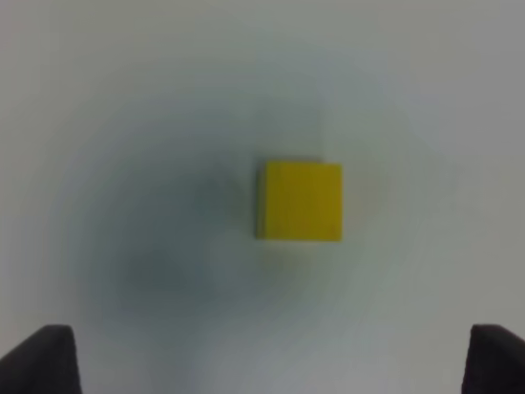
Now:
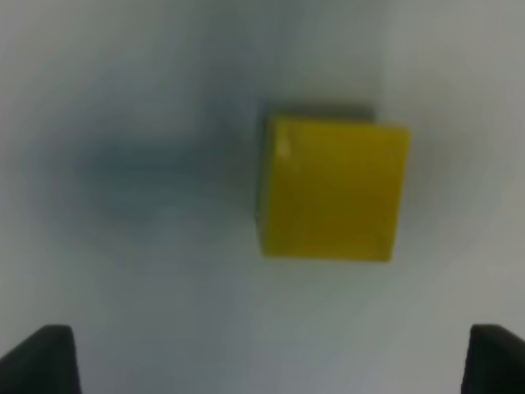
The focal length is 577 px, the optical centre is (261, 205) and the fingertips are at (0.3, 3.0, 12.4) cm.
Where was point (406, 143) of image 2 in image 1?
[341, 172]
